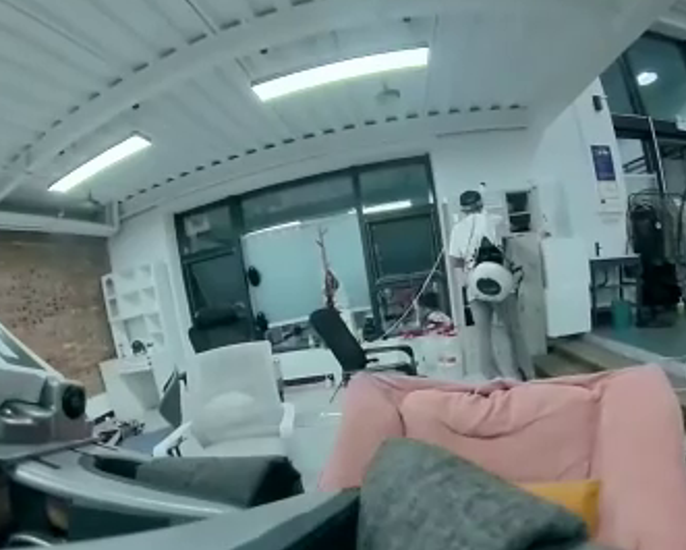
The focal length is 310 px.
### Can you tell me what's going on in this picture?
A wide, distorted view of a bright indoor room shows a person with their back to the camera, some office chairs, a soft upholstered seat with cushions in front, and large dark-framed windows.

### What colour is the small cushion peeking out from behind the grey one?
Yellow-orange

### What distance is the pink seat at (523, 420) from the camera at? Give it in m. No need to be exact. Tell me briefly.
The depth is 0.5 m.

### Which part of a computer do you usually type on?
The keyboard

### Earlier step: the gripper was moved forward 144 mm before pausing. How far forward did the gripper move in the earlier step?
144 mm

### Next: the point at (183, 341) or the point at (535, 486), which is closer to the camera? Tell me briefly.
The closer one is the point at (535, 486).

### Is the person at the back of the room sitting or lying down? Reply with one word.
Standing

